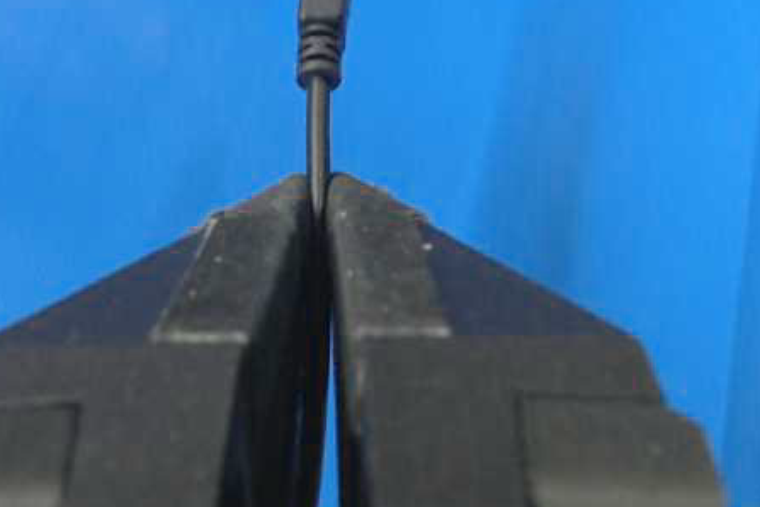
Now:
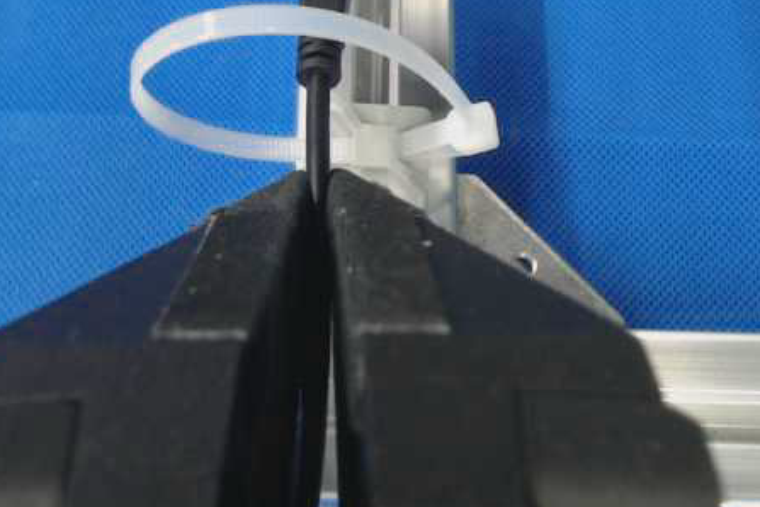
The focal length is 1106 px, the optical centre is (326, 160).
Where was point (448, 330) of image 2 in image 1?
on the gripper
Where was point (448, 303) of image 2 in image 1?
on the gripper
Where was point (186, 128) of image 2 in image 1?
out of view
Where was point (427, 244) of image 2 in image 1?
on the gripper
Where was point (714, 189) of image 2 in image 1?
out of view
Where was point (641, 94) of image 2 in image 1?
out of view
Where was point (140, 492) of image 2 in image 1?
on the gripper
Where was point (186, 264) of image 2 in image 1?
on the gripper
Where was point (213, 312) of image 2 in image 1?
on the gripper
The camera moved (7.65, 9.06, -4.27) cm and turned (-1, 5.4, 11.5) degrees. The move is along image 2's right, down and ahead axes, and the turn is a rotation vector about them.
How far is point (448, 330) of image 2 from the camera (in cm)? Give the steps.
Match in image 1: it moves with the camera, so can't triangulate
Estimated depth ≈ 8.4 cm
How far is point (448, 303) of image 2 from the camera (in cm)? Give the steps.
Match in image 1: it moves with the camera, so can't triangulate
Estimated depth ≈ 9.1 cm
